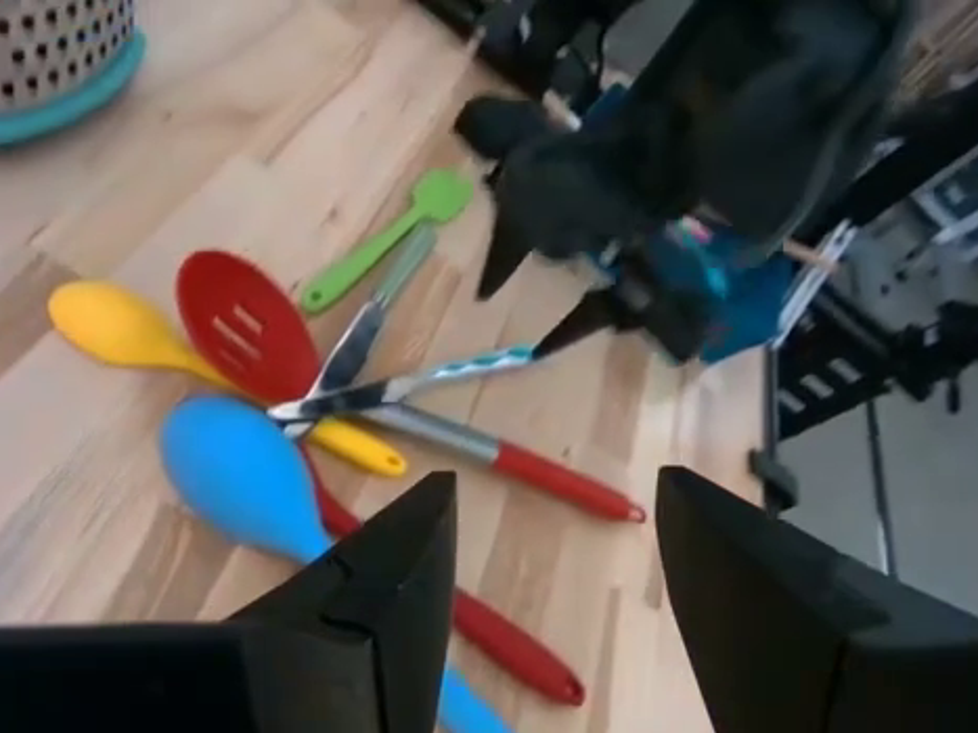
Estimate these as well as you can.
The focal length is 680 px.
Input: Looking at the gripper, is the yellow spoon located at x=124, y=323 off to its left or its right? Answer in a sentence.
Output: Relative to my fingers, the yellow spoon located at x=124, y=323 is on my left.
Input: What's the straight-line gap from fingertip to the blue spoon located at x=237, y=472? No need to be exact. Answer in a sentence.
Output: The separation between the fingertips and the blue spoon located at x=237, y=472 measures 26 centimeters.
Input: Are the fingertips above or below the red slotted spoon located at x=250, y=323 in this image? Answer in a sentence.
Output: In the image, the fingertips are below the red slotted spoon located at x=250, y=323.
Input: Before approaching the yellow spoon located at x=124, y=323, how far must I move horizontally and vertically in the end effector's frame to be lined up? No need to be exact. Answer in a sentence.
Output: The sideways and vertical offset from the gripper's axis to the yellow spoon located at x=124, y=323 is 21 centimeters left and 3 centimeters down.
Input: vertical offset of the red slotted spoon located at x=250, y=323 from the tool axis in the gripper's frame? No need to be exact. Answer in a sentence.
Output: The up/down offset of the red slotted spoon located at x=250, y=323 from the tool axis, in the gripper's frame, is 4 centimeters down.
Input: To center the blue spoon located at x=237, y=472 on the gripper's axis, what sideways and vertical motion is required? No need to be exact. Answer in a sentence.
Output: In gripper coordinates, pointing the fingers straight at the blue spoon located at x=237, y=472 calls for a shift of 14 centimeters left and 10 centimeters down.
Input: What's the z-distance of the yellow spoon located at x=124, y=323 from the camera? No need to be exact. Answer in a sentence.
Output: The yellow spoon located at x=124, y=323 is at a depth of 35 centimeters.
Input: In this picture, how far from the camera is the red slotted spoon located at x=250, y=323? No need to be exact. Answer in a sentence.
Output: The z-distance from the camera to the red slotted spoon located at x=250, y=323 is 37 centimeters.
